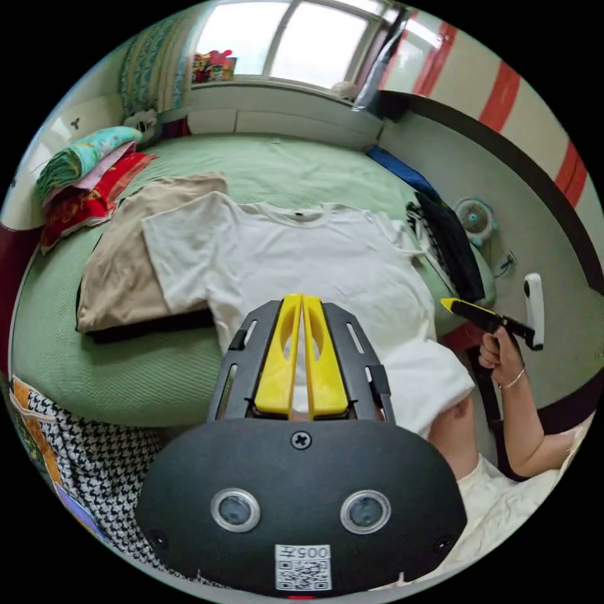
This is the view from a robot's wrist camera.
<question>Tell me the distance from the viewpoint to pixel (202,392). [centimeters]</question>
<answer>21.1 cm</answer>
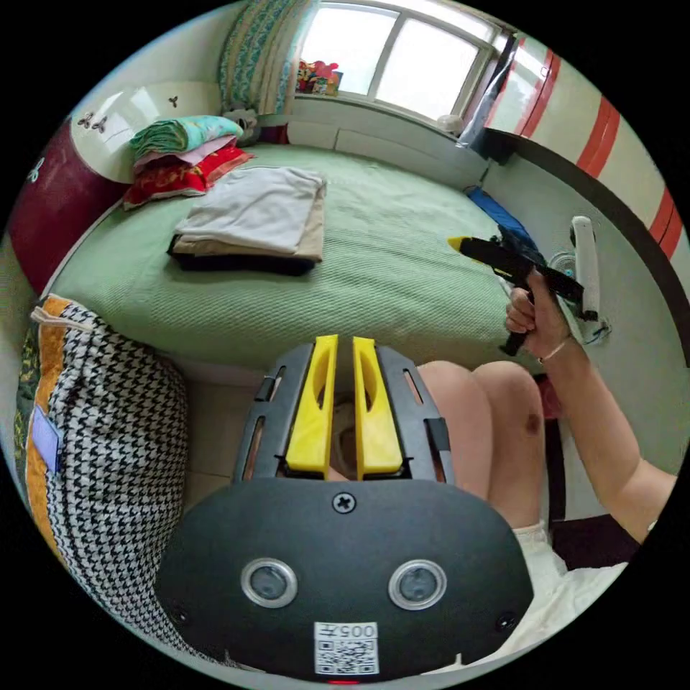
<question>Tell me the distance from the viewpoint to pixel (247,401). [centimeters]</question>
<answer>62.0 cm</answer>
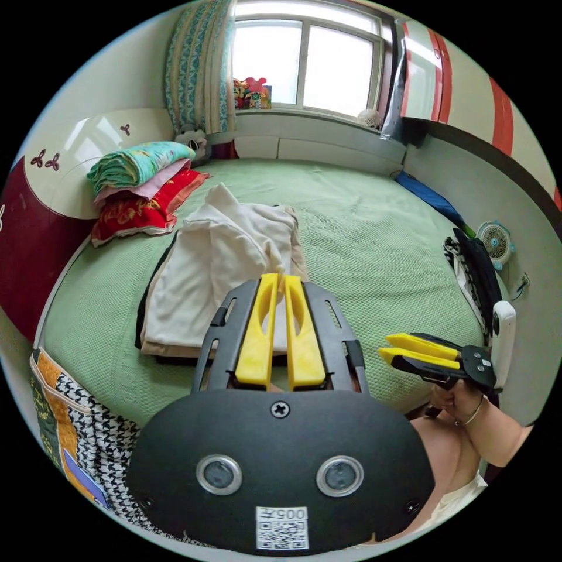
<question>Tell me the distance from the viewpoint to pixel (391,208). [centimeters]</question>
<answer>66.6 cm</answer>
